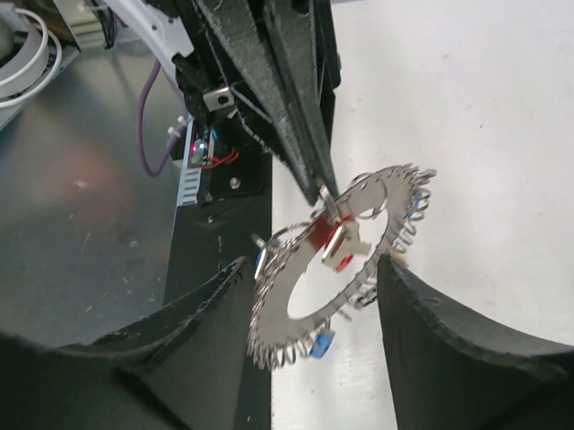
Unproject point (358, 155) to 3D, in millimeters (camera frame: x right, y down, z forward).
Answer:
(92, -76, 490)

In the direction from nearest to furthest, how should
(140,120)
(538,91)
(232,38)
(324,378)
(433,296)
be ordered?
(433,296)
(232,38)
(324,378)
(538,91)
(140,120)

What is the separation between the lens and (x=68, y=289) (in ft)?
1.607

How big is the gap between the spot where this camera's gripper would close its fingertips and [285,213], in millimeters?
326

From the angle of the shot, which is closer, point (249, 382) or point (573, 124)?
point (249, 382)

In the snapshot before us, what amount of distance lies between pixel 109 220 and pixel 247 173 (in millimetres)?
191

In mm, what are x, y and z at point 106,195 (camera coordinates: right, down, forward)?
(-245, -26, 547)

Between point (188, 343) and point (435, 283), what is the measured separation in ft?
1.205

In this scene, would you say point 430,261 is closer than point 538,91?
Yes

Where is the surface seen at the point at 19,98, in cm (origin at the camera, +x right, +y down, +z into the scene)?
(-41.6, -18.1, 63.7)

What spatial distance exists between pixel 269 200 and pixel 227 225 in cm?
6.0

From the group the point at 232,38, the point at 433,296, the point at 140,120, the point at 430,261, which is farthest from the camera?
the point at 140,120

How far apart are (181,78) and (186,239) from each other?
0.188m

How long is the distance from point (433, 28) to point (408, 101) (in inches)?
6.00

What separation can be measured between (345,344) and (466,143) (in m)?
0.286

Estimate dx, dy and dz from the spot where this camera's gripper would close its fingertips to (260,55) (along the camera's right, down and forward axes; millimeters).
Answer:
(-22, -87, 16)

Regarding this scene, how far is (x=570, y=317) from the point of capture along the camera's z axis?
35.3 centimetres

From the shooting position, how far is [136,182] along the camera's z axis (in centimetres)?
54.7

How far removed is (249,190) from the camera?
1.632 feet

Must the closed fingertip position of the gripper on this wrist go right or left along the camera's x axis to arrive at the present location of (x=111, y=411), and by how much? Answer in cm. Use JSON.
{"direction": "left", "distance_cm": 3.5}

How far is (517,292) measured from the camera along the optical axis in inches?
14.74

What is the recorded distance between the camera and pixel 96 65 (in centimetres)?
68.8

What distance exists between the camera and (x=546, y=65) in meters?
0.497

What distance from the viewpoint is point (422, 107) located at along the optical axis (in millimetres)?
506

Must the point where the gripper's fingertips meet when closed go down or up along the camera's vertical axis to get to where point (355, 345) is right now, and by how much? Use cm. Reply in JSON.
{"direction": "down", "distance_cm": 11.3}

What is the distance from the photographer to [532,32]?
0.530 meters

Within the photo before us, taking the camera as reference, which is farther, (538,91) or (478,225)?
(538,91)
